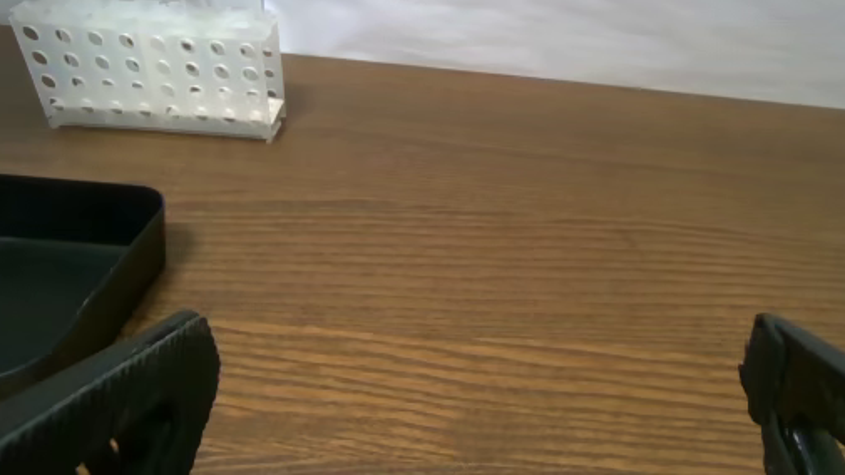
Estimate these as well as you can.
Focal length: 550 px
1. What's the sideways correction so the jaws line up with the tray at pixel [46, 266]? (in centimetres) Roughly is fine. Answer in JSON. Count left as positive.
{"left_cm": 26}
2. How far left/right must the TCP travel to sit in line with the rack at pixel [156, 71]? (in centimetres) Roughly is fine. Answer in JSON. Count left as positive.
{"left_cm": 26}
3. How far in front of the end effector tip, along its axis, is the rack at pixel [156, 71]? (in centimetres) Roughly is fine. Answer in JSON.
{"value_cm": 34}
